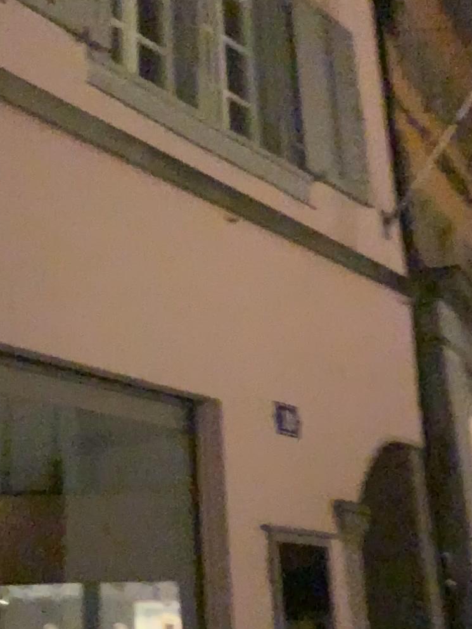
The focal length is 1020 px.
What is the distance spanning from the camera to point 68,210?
407cm

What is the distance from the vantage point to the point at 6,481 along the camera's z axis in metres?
4.73

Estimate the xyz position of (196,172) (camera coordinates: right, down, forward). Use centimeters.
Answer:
(-19, -68, 487)

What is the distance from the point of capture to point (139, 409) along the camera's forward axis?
14.6 ft

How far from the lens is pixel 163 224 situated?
458 cm

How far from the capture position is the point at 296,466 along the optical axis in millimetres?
4993

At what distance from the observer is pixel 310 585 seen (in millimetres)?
4617

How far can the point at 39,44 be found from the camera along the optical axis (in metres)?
4.14

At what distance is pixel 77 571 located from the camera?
16.1 feet

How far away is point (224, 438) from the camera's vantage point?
4626mm
